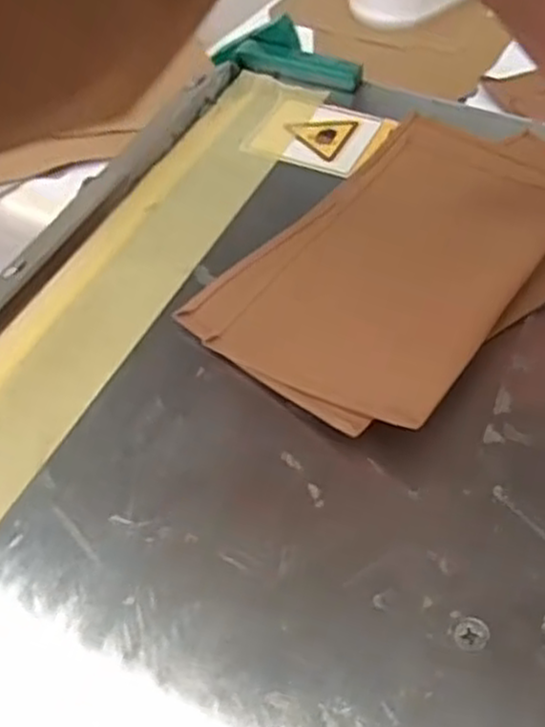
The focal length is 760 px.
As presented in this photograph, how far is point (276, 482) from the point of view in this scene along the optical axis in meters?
0.301

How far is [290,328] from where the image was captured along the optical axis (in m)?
0.345

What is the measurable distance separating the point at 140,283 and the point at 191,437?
99 mm

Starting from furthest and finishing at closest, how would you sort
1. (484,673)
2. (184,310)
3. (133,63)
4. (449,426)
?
1. (184,310)
2. (449,426)
3. (484,673)
4. (133,63)

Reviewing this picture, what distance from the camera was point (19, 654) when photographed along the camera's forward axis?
0.266 metres

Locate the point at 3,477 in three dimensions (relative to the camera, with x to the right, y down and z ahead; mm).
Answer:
(-107, 47, 316)

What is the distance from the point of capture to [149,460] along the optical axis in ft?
1.029

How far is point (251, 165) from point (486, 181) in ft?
0.423

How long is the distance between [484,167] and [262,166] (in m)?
0.122

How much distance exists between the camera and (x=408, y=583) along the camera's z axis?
269mm

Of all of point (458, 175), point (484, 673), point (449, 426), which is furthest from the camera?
point (458, 175)

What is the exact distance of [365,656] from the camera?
0.253m

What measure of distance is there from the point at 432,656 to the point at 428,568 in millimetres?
33

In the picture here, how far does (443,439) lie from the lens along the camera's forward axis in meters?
0.308

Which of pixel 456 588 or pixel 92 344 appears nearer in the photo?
pixel 456 588

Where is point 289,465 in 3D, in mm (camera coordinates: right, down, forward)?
(7, 42, 305)

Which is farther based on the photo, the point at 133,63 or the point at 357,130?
the point at 357,130

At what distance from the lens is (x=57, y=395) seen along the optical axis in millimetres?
342

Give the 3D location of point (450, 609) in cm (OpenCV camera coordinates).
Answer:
(6.4, 8.8, 26.0)

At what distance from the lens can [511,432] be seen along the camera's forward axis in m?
0.308

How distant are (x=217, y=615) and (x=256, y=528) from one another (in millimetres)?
36

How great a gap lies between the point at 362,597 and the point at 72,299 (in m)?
0.201

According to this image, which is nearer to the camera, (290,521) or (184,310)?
(290,521)
